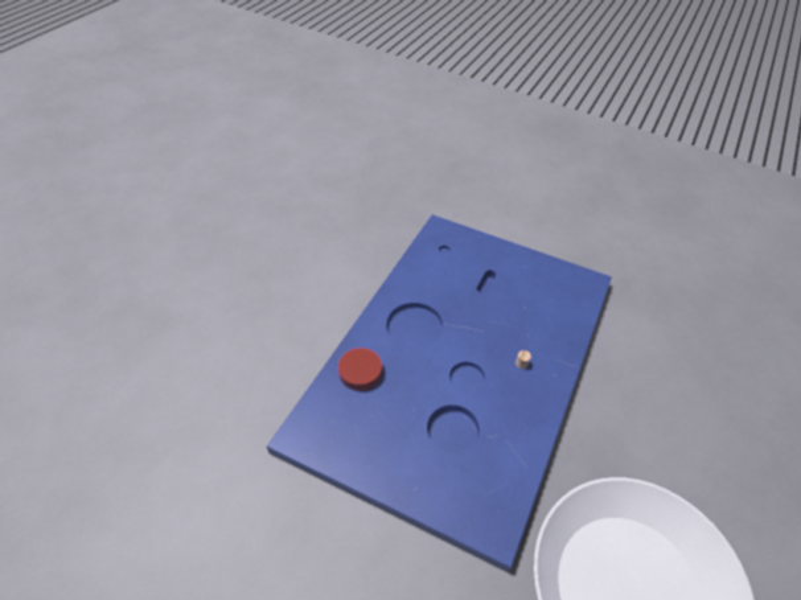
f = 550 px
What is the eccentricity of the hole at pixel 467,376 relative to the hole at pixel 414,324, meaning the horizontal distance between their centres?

50 millimetres.

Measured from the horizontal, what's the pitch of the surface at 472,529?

0 degrees.

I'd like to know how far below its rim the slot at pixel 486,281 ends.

7 millimetres.

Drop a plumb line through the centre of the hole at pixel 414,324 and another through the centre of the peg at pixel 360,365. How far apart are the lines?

49 millimetres.

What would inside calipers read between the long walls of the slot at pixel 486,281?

8 millimetres.

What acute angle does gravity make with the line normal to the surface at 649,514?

48 degrees.

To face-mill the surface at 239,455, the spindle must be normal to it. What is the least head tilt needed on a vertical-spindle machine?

0 degrees.

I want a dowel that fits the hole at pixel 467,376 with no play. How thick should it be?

21 millimetres.

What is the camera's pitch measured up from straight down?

40 degrees.

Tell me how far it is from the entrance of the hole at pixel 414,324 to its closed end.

5 millimetres.

